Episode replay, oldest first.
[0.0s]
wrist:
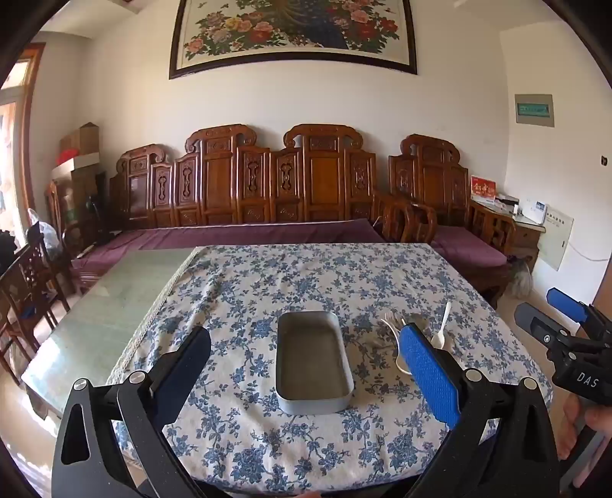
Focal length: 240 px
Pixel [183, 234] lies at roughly 53.5 inches from the camera.
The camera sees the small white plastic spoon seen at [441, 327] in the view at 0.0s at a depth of 18.6 inches.
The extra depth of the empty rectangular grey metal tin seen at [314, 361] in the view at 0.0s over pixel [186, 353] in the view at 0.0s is 13.5 inches.
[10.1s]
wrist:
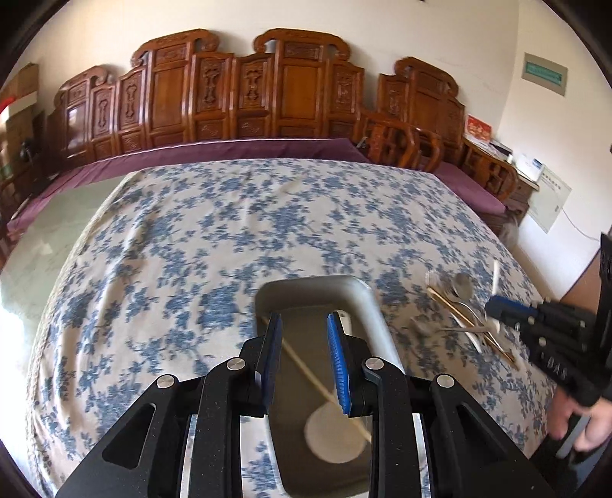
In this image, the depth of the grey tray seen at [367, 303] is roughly 9.6 inches.
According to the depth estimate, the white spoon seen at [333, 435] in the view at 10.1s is 6.3 inches from the camera.
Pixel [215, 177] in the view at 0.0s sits 57.0 inches from the camera.
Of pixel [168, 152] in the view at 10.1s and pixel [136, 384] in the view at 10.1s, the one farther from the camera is pixel [168, 152] in the view at 10.1s.
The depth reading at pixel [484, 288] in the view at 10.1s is 13.4 inches.
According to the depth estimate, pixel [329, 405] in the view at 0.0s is 12.3 inches from the camera.
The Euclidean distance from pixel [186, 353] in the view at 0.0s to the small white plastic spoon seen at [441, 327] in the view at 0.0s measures 21.6 inches.
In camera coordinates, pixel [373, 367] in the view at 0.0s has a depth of 16.3 inches.
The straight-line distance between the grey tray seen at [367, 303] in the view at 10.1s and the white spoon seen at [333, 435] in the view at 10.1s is 5.5 inches.
